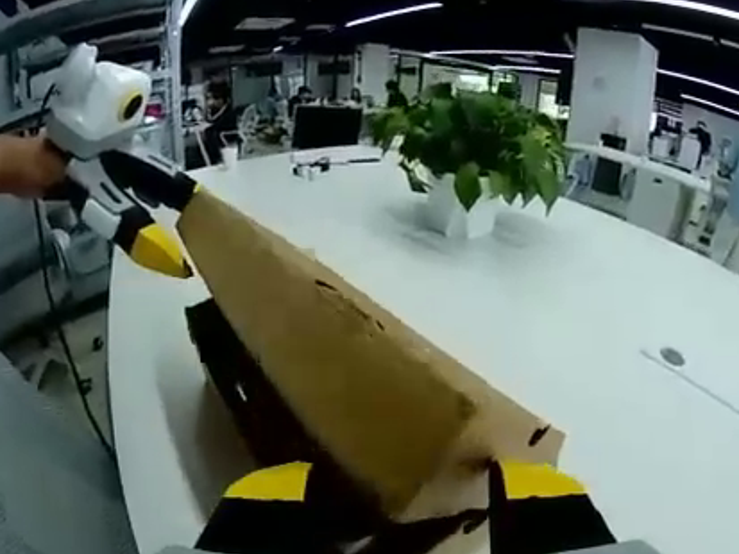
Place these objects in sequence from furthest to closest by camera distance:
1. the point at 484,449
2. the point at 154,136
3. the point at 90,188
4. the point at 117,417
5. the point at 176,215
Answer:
the point at 154,136, the point at 176,215, the point at 117,417, the point at 90,188, the point at 484,449

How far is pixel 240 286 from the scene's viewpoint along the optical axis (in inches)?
6.90

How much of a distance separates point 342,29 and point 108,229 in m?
7.003

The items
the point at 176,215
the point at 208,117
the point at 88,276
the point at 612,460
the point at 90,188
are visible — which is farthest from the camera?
the point at 208,117

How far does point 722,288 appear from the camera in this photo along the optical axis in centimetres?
54.3

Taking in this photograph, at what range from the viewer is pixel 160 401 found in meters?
0.335

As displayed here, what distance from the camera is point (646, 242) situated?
750 millimetres

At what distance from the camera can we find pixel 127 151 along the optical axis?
0.262 metres

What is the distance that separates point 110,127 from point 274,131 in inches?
219.99

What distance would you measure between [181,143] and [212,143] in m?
3.554

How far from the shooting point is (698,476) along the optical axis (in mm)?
215

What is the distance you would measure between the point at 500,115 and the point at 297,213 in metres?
0.489

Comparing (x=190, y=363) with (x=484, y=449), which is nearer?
(x=484, y=449)

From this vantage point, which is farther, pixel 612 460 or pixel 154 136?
pixel 154 136

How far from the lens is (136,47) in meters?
2.591

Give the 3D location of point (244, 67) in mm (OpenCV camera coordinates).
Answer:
(-2222, -3638, 5560)

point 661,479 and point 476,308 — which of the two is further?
point 476,308

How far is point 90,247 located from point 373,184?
2.028m

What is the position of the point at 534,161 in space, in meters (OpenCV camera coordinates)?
(0.266, -0.194, 0.559)

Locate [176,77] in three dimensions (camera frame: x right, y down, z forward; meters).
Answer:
(-1.056, -1.078, 1.635)

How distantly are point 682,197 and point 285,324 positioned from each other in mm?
3323

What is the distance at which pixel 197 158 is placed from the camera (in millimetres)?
4821

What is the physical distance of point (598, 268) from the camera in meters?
0.602
